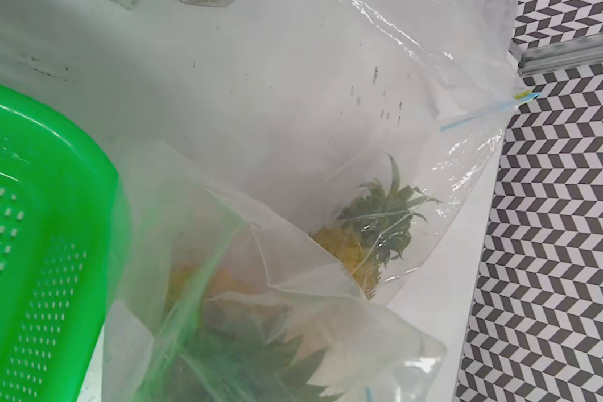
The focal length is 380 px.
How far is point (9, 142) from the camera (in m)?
0.222
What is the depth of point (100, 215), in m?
0.226
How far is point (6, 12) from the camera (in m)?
0.257
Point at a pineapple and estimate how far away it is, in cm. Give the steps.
Pixel: (366, 237)
Edge pixels: (353, 200), (403, 250)
Apparent size = sqrt((403 - 353)^2 + (250 - 200)^2) = 71 px
True size: about 7.4 cm
Depth = focal length * true size / apparent size = 380 * 7.4 / 71 = 39.6 cm
